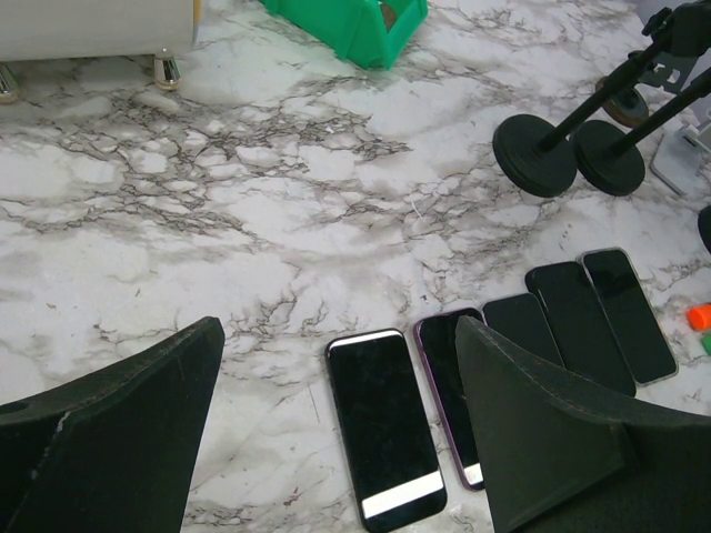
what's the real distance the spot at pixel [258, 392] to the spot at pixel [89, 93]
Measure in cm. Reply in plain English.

The distance from the spot at pixel [258, 392] to the spot at pixel [89, 93] is 29.5cm.

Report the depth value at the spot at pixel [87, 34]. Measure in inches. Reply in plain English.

The range from the camera to the spot at pixel [87, 34] is 11.8in.

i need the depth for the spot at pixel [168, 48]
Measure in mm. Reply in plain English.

From the lens, the spot at pixel [168, 48] is about 340mm away.

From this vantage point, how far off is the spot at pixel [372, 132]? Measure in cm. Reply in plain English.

In this image, the depth of the spot at pixel [372, 132] is roughly 46.2cm.

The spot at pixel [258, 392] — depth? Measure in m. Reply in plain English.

The spot at pixel [258, 392] is at a depth of 0.327m.

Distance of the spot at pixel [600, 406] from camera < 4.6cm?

nope

